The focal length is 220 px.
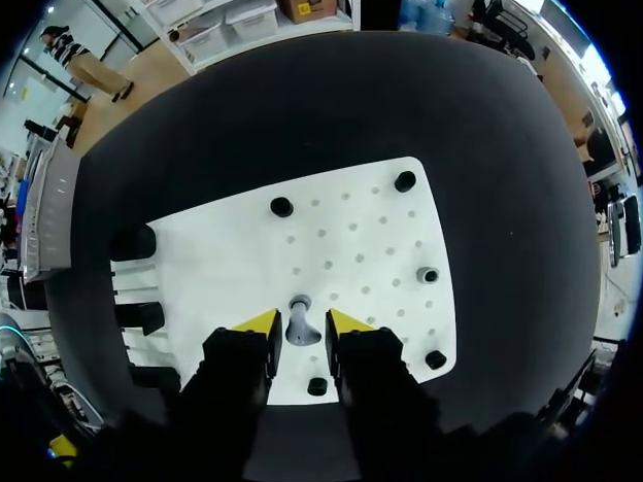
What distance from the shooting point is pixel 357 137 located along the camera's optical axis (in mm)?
144

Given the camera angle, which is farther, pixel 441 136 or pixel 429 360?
pixel 441 136

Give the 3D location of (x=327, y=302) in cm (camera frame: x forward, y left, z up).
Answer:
(13.0, -0.4, -3.8)

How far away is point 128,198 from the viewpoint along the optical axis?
16.0 centimetres

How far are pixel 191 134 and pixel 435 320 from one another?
25.1 cm

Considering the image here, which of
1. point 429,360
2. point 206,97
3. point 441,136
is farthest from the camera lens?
point 206,97

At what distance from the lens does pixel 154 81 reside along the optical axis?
1.006m

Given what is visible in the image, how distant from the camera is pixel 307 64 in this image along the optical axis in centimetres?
15.6

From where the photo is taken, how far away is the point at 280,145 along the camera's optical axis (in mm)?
148

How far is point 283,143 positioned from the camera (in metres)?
0.148

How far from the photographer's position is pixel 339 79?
0.151 m

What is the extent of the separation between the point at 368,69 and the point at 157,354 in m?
0.325

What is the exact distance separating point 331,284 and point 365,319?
0.031 m

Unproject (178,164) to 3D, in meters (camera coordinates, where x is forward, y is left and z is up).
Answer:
(0.157, 0.128, 0.068)

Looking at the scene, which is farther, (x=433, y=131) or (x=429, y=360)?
(x=433, y=131)

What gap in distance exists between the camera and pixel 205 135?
0.514ft

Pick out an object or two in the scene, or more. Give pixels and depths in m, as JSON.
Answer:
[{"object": "small grey earbud", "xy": [301, 324], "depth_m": 0.100}, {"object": "board", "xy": [356, 231], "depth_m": 0.133}]

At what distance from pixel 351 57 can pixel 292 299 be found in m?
0.220
